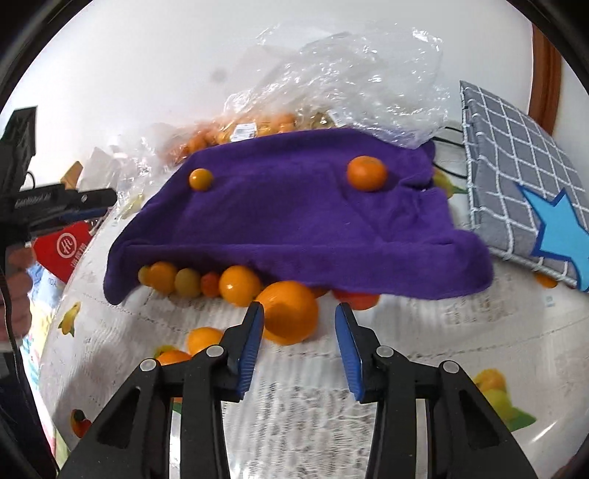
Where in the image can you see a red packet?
(62,250)

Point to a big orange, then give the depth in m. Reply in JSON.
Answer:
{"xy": [291, 313], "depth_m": 0.130}

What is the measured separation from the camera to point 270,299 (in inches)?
5.30

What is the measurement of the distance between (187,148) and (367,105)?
1.142 feet

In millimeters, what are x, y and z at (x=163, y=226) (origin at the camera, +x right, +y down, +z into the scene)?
(-169, -31, 246)

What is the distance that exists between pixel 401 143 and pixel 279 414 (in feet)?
0.921

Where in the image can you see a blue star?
[528,194]

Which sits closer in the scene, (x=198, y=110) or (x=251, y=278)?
(x=251, y=278)

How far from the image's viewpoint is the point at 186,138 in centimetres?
37.8

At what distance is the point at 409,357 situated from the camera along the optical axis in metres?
0.124

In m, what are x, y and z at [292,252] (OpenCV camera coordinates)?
(-0.004, 0.001, 0.153)

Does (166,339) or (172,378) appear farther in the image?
(166,339)

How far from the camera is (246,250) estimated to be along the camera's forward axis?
16.1 centimetres

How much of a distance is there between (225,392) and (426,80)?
13.11 inches

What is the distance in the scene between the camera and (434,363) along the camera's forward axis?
0.116 meters

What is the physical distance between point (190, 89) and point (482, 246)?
1.946ft

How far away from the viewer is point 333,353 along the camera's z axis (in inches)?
5.46

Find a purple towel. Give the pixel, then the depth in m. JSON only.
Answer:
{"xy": [294, 221], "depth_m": 0.217}

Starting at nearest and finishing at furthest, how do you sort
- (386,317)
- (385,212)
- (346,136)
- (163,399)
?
(163,399), (386,317), (385,212), (346,136)

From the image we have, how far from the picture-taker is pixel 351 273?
15.3cm

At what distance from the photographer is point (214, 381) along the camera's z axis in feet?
0.205
